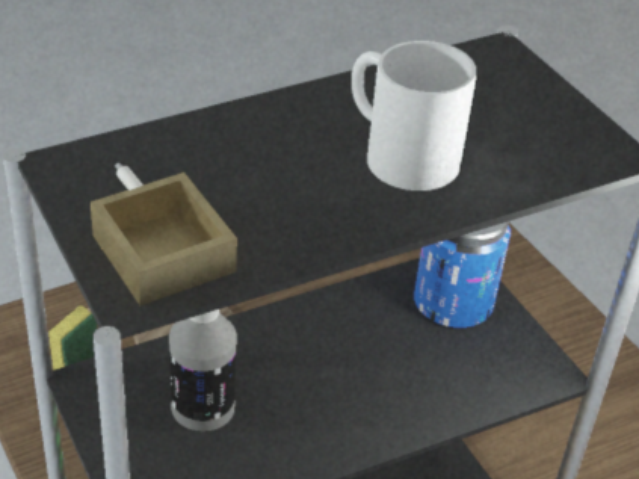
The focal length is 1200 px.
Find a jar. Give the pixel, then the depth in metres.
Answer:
[461,277], 1.257 metres

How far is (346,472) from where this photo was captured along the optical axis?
1156 millimetres

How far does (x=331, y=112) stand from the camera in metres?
1.109

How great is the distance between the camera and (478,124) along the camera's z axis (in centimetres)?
110.7

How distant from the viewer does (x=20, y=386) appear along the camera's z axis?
5.199 feet

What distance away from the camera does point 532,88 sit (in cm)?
115.5

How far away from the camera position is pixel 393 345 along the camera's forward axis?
1.286 metres

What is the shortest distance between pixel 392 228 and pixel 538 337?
0.378 m

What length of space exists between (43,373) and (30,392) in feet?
1.277

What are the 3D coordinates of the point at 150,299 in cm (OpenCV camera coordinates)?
(-12.8, 4.6, 90.8)

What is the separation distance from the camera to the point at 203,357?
111.2 centimetres

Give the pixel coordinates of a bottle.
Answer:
(203, 370)

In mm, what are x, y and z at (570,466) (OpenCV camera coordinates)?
(268, 244, 1332)

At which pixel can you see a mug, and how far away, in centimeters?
(416, 120), 98.4 centimeters

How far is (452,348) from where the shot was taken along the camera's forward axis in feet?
4.228
